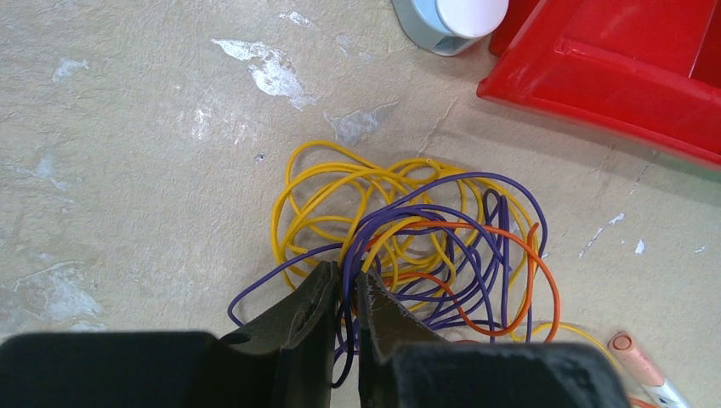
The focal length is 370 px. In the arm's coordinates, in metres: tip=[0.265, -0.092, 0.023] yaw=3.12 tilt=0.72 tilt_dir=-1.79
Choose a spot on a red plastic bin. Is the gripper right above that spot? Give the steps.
Red plastic bin: at (609, 64)
Going straight down, the gripper lands at: (343, 260)
Error right in the picture ≈ 0.080 m
Error up in the picture ≈ 0.075 m
Picture right, in the arm's axes = (cos(yaw), sin(yaw)) = (cos(3.12), sin(3.12)) = (-1.000, 0.022)
Picture up, in the arm's axes = (-sin(yaw), cos(yaw)) = (-0.022, -1.000)
Move = error right · picture right + error up · picture up = 0.080 · (-1.000, 0.022) + 0.075 · (-0.022, -1.000) = (-0.082, -0.073) m
Goal = tip + move = (0.265, -0.092) + (-0.082, -0.073) = (0.183, -0.165) m
Distance to move = √((-0.082)² + (-0.073)²) = 0.110 m
Lined up (within 0.02 m)? 0.110 ≥ 0.02, so no
